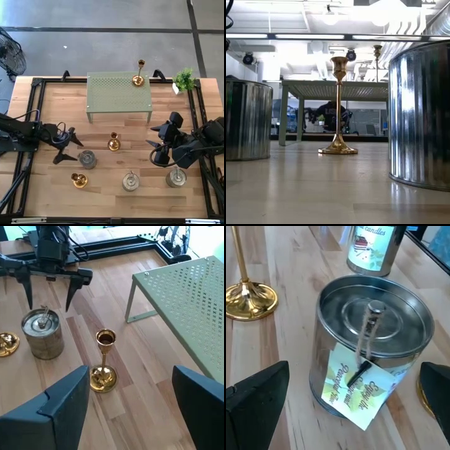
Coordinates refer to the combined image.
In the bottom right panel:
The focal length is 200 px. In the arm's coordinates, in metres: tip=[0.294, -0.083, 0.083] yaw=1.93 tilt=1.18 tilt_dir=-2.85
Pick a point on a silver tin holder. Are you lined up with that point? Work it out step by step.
Silver tin holder: at (373, 344)
Going straight down, the gripper lands at: (356, 375)
Offset right in the picture ≈ 0.007 m
Offset up in the picture ≈ 0.010 m
Picture right, in the arm's axes = (cos(yaw), sin(yaw)) = (cos(1.93), sin(1.93)) = (-0.352, 0.936)
Picture up, in the arm's axes = (-sin(yaw), cos(yaw)) = (-0.936, -0.352)
Move = offset right × picture right + offset up × picture up = 0.007 × (-0.352, 0.936) + 0.010 × (-0.936, -0.352) = (-0.012, 0.003) m
New position = tip + move = (0.294, -0.083) + (-0.012, 0.003) = (0.282, -0.080) m
Distance to move = √((-0.012)² + 0.003²) = 0.012 m
Lined up (within 0.02 m)? 0.012 < 0.02, so yes
